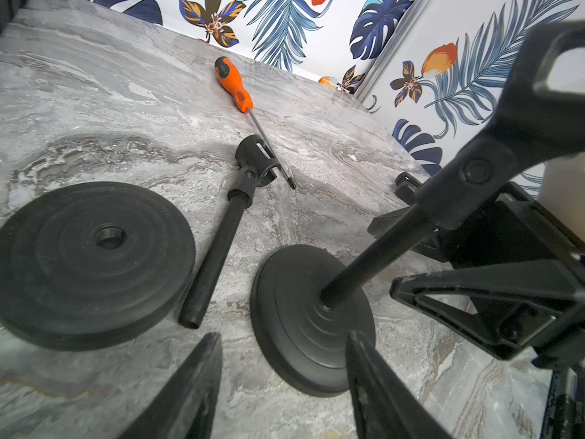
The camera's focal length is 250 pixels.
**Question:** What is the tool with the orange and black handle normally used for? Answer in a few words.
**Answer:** Turning screws

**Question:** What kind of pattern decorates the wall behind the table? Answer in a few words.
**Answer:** Tropical leaves and flowers

**Question:** closest to cam between the slim black upright pole near column 377, row 262 and the clip holder near column 215, row 258?
**Answer:** The slim black upright pole

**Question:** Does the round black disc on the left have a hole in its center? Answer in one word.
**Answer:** Yes

**Question:** Find the depth of the spot at column 127, row 322.
**Answer:** 136 millimetres

**Question:** How far away does the spot at column 505, row 51 sit from the point where this was shot?
**Answer:** 557 millimetres

**Question:** How far does the orange-handled screwdriver near column 234, row 85 lie from the point of view of this shot?
**Answer:** 364 millimetres

